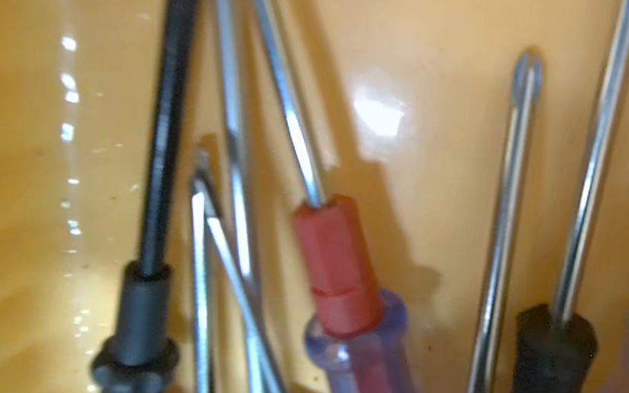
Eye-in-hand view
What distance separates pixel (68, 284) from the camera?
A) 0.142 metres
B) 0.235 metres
A
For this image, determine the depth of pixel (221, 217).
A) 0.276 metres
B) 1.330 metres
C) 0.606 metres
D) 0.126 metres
D
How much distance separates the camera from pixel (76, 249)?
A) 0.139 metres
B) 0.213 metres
A
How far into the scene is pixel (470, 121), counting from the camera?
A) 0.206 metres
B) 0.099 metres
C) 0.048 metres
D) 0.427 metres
B
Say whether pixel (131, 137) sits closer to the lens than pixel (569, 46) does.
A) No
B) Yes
A
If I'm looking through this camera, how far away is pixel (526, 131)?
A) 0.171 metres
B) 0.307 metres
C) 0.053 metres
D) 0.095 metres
D
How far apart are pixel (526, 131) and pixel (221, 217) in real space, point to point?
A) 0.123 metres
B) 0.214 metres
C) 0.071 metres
C
